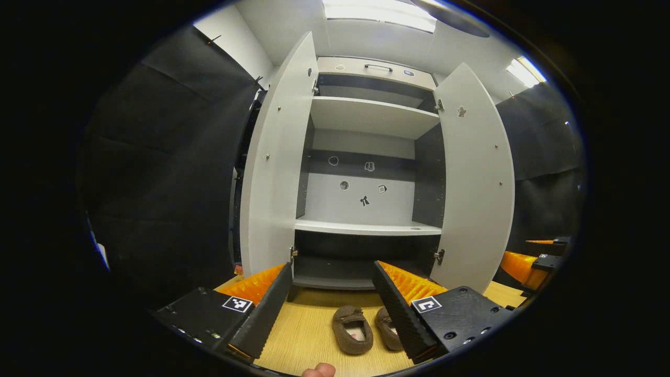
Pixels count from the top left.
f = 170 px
**Question:** Tell me which of point (243, 102) and the shoe cabinet at (366, 228) is more distant from the lens. Reply in plain English.
**Answer:** Looking at point (243, 102) and the shoe cabinet at (366, 228), the one further back is point (243, 102).

**Question:** Tell me which of point (367, 228) and point (259, 187) is more distant from the lens. Reply in plain English.
**Answer:** Looking at point (367, 228) and point (259, 187), the one further back is point (367, 228).

**Question:** Tell me which of point (281, 114) and point (252, 220) is more distant from the lens. Reply in plain English.
**Answer:** Looking at point (281, 114) and point (252, 220), the one further back is point (281, 114).

**Question:** Tell me which of point (360, 274) and point (268, 253) is more distant from the lens. Reply in plain English.
**Answer:** Looking at point (360, 274) and point (268, 253), the one further back is point (360, 274).

**Question:** distance from point (259, 187) to the shoe cabinet at (366, 228)? Reply in plain English.
**Answer:** distance from point (259, 187) to the shoe cabinet at (366, 228) is roughly 34.5 centimetres

**Question:** How far apart are point (281, 114) and point (268, 253) in real space, point to point? Reply in plain English.
**Answer:** The real-world distance between point (281, 114) and point (268, 253) is approximately 29.4 centimetres.

